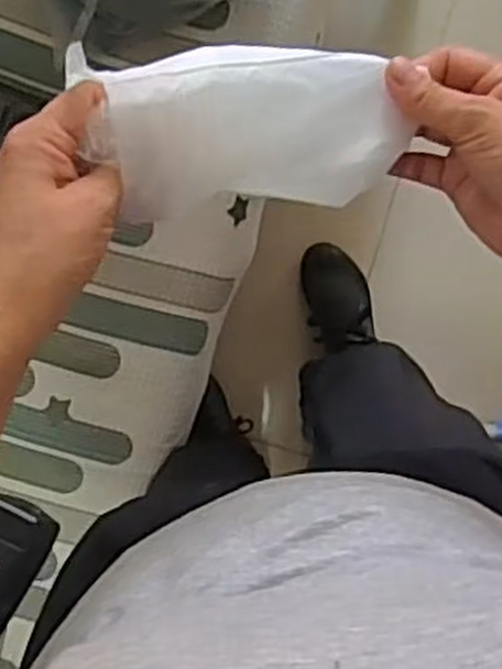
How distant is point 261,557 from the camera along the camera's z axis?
15.14 inches

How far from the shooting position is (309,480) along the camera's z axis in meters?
0.44

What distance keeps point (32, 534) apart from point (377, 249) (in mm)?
994

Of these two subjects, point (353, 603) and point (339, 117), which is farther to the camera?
point (339, 117)

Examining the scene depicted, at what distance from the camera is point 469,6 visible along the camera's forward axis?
1269 millimetres

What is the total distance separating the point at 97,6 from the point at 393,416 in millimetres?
446

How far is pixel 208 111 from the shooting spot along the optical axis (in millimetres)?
376

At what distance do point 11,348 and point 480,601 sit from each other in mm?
194

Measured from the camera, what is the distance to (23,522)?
1.085 feet

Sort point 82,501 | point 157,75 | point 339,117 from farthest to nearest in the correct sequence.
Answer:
1. point 82,501
2. point 339,117
3. point 157,75

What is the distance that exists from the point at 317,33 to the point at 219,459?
0.59 meters

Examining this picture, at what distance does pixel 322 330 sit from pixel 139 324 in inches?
16.72

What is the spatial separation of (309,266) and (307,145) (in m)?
0.86

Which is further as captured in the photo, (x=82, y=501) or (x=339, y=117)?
(x=82, y=501)

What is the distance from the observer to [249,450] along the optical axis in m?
1.28

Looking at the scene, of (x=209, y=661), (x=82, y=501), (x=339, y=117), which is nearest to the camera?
(x=209, y=661)

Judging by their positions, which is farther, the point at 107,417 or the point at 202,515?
the point at 107,417

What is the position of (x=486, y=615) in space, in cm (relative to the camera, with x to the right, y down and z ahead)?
(7.0, 8.3, 27.3)

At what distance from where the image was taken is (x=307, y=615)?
289mm

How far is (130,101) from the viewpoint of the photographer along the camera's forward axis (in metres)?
0.36

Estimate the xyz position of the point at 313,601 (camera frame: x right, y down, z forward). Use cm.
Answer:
(2.0, 8.7, 29.9)

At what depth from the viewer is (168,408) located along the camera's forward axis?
898mm

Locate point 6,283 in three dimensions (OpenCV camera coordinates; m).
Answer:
(-0.098, -0.021, 0.348)
